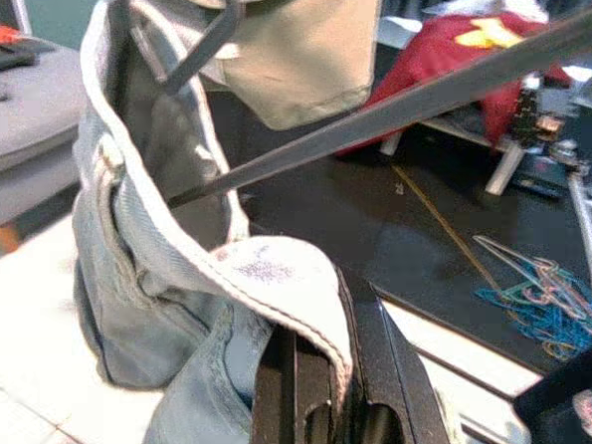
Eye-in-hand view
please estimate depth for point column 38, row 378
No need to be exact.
79 centimetres
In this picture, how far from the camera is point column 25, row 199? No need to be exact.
92 centimetres
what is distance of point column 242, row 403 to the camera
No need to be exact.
10 centimetres
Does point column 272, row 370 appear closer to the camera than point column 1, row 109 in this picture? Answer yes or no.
yes
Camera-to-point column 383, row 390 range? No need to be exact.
7 centimetres
